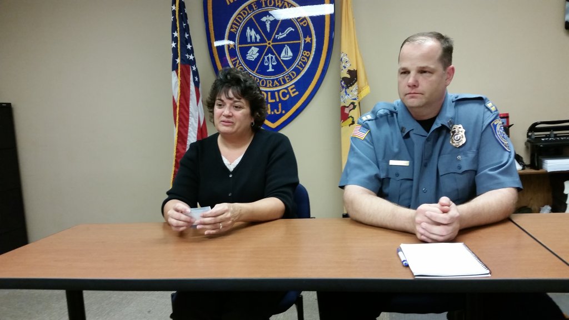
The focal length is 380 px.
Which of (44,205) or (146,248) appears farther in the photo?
(44,205)

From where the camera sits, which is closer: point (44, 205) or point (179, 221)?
point (179, 221)

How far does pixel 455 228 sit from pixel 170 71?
9.13 feet

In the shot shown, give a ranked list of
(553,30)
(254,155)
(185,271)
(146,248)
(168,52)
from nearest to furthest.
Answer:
(185,271)
(146,248)
(254,155)
(553,30)
(168,52)

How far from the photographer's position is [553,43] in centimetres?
275

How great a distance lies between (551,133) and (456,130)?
5.17 ft

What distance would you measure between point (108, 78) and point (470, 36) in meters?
3.02

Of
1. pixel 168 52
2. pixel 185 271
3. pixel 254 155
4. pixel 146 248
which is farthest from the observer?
pixel 168 52

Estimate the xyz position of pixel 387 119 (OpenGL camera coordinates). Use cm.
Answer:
(44, 17, -161)

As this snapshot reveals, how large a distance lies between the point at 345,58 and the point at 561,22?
5.08 ft

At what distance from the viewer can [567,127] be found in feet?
8.65

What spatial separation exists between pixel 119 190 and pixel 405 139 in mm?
2806

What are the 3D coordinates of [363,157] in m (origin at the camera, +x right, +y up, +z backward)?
(0.32, 0.01, -1.53)

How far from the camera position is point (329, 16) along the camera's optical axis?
9.70ft

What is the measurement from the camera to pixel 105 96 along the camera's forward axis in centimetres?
339

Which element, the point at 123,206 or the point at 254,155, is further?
the point at 123,206

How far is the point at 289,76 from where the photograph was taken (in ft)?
10.1

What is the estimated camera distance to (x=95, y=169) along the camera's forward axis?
11.4 ft

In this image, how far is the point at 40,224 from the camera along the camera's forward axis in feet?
11.9

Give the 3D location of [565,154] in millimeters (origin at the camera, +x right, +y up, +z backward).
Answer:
(1991, 41, -2674)

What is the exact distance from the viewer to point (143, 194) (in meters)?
3.45

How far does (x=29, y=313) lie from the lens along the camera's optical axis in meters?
2.49

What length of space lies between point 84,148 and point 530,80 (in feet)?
12.4
